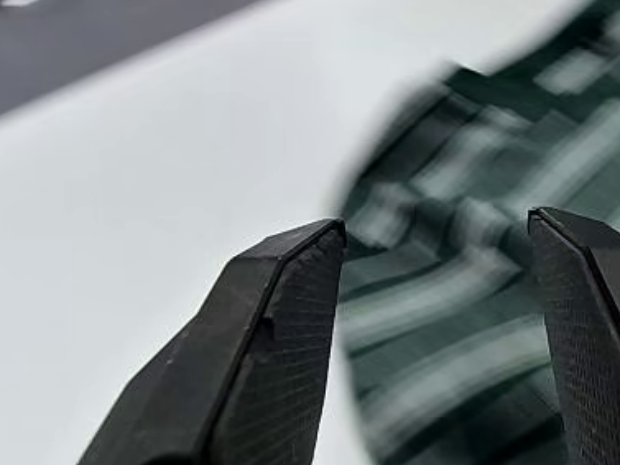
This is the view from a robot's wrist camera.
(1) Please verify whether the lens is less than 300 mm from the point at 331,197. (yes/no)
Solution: Yes.
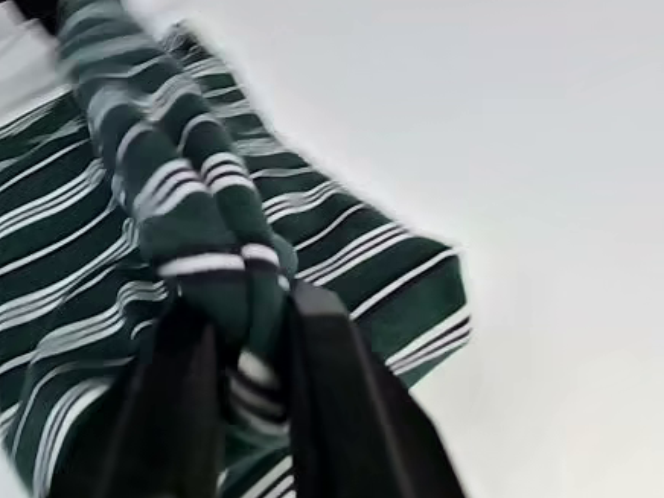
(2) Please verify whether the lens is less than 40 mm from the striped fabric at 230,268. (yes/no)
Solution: No.
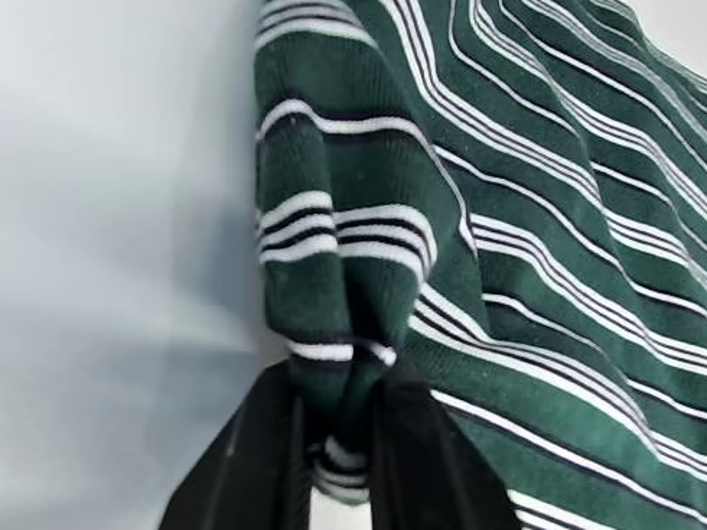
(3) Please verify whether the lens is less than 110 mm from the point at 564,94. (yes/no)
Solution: No.
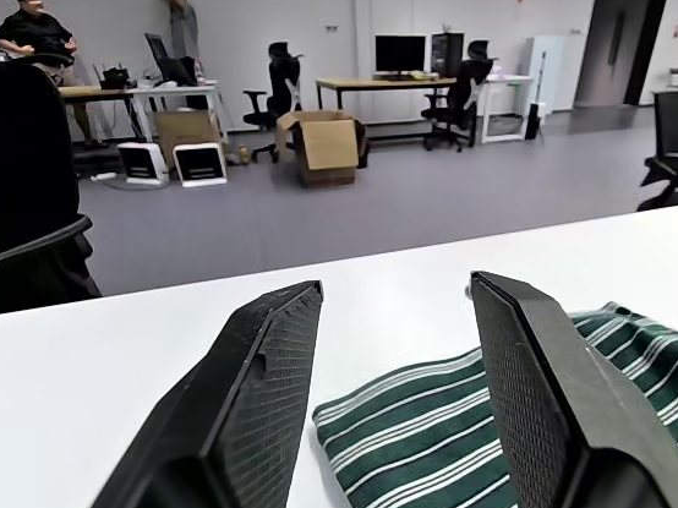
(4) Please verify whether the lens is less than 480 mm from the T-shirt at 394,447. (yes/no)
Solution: Yes.
